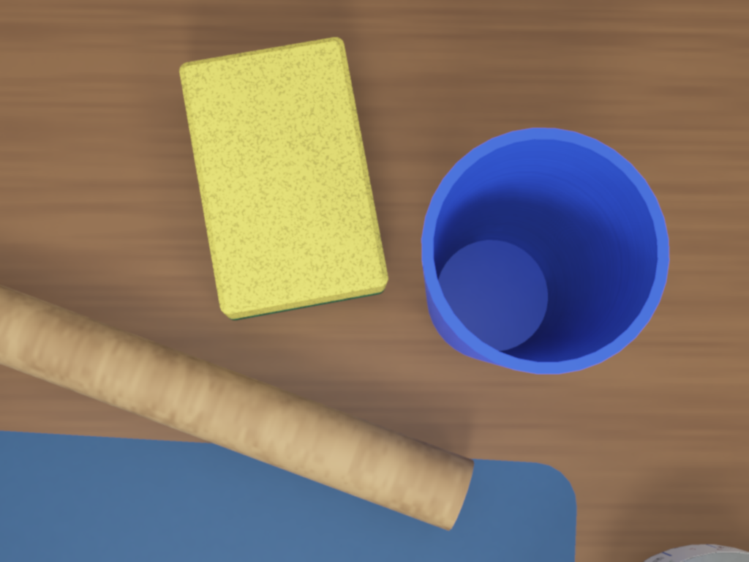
| camera range to pixel column 210, row 395 | 38.8 cm |
| depth to the cup at pixel column 543, row 252 | 40.6 cm |
| depth at the sponge at pixel column 283, row 178 | 39.6 cm |
| farther from lens, pixel column 57, row 285 or pixel column 598, row 220 | pixel column 57, row 285 |
| pixel column 458, row 312 depth estimate | 41.6 cm |
| distance from the sponge at pixel column 283, row 178 to the cup at pixel column 543, row 252 | 9.2 cm |
| 3D distance between pixel column 634, row 396 and pixel column 210, row 395 | 14.9 cm |
| distance from camera to pixel column 627, row 96 | 43.2 cm |
